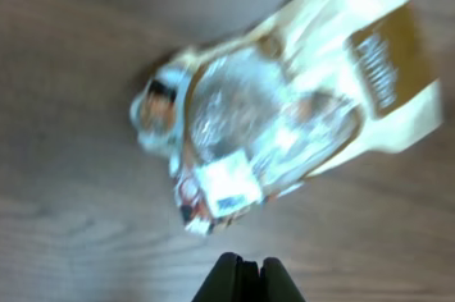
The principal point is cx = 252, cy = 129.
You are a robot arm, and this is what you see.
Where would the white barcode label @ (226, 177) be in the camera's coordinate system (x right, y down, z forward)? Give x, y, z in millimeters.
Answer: -18, 34, 298
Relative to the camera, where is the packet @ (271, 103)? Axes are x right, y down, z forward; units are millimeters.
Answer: 13, -18, 286
